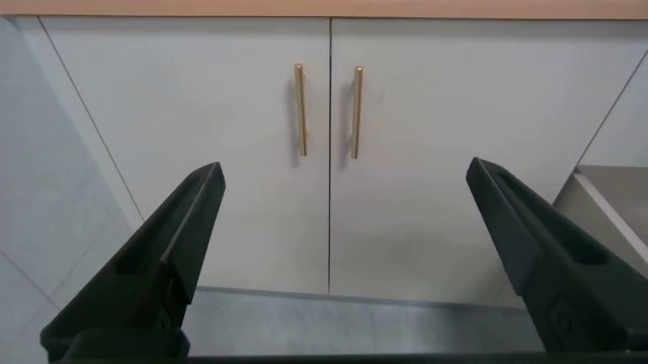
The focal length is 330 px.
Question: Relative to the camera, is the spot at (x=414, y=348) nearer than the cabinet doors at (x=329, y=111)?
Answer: no

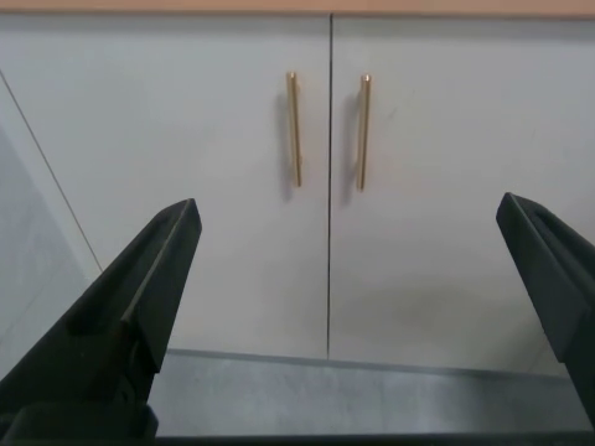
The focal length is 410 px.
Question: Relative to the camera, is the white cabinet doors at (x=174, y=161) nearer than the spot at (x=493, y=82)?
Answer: no

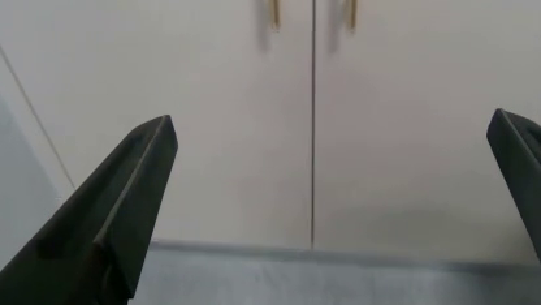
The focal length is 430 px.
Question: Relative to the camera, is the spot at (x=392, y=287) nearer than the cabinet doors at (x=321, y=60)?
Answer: no

